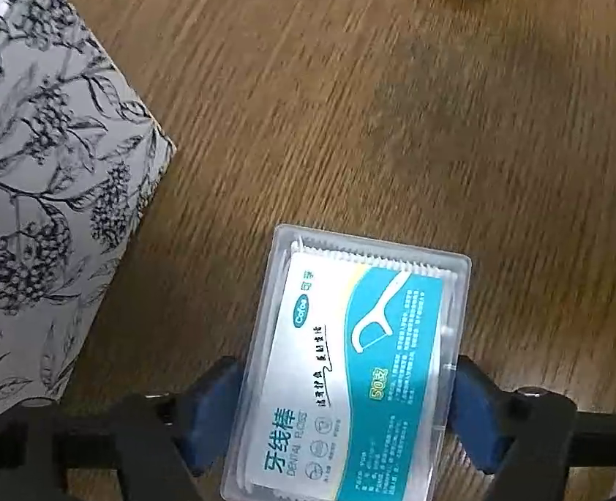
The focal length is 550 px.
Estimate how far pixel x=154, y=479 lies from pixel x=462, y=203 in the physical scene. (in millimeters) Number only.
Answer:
145
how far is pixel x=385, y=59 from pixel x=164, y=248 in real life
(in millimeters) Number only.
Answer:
111
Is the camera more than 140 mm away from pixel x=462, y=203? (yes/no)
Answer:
yes
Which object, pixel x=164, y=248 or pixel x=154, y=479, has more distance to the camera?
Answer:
pixel x=164, y=248
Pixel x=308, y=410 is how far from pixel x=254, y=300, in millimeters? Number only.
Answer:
62
